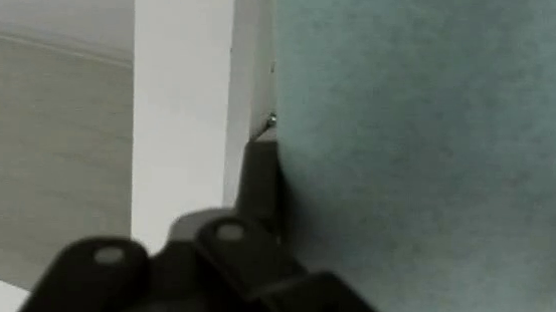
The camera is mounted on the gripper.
Prompt: How much distance separates the camera from the surface at 191,253? In centimetres, please. No need to be exact. Number only.
Response: 12

Prompt: Along the viewing direction, how far away is the surface at 19,224? In centimetres, please. No need to be exact. Number only.
Response: 41

Prompt: The surface at 308,162 vs the surface at 364,3, which is nearer the lens?
Response: surface at 364,3

Prompt: How far do you reckon the surface at 435,39 is from the surface at 438,159? In centimetres, please. No need to be exact. Number only.
Response: 2

Prompt: Say the depth of the surface at 438,159. In centimetres, please. No need to be exact. Number only.
Response: 12

Prompt: depth from camera for the surface at 189,267
In centimetres, please. No need to be exact. Number only.
Response: 12

Prompt: How far is it from the surface at 189,267 over to the surface at 364,3? In centimetres, please. No need to be exact. Number only.
Response: 5

Prompt: How far into the scene is the surface at 435,39, counting from the camera? In centimetres, please. No need to be exact. Number only.
Response: 11

